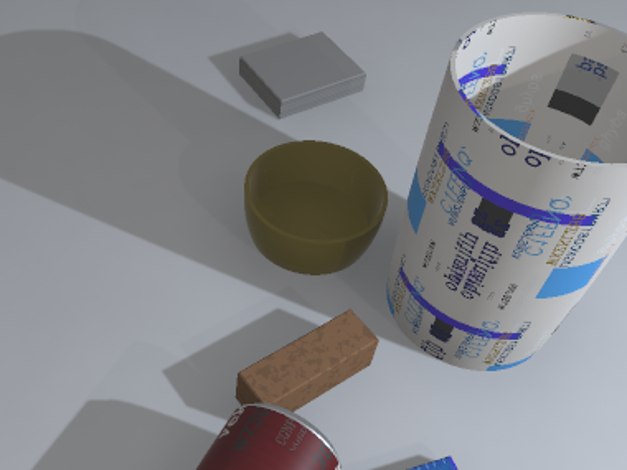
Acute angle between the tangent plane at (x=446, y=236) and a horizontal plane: 89 degrees
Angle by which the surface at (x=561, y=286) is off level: 89 degrees
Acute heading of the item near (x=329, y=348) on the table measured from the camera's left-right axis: 38 degrees
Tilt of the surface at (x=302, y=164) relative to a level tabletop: 83 degrees
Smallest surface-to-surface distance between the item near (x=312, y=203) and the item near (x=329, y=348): 37 millimeters
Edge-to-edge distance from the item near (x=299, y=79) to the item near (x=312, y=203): 57 millimeters
